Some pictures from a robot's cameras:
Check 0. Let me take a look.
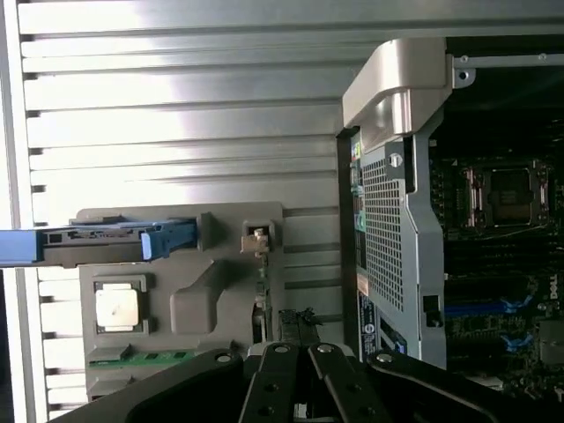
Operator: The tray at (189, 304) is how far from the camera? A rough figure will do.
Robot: Around 233 millimetres
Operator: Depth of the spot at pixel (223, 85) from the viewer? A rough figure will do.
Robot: Around 372 millimetres
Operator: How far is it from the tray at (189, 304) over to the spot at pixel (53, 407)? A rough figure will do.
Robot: Around 285 millimetres
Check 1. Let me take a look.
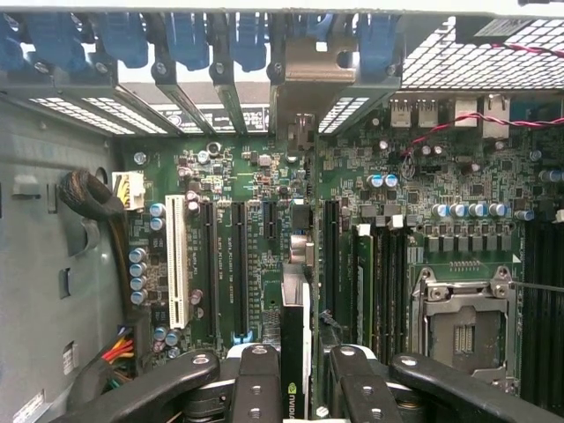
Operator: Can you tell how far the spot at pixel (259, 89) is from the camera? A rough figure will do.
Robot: Around 136 millimetres
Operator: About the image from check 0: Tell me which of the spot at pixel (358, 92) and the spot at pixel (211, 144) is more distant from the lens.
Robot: The spot at pixel (211, 144)
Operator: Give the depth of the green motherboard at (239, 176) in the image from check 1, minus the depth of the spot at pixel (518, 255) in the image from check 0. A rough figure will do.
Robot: -133 millimetres
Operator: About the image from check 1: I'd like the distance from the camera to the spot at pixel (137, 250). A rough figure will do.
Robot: Around 226 millimetres
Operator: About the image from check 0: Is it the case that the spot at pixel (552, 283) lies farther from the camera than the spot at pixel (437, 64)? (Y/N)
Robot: Y
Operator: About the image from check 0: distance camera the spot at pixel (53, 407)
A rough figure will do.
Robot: Around 379 millimetres
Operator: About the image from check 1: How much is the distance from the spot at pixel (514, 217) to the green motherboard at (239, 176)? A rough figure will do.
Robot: Around 193 millimetres
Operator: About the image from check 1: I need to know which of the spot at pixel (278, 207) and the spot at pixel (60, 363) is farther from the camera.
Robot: The spot at pixel (278, 207)
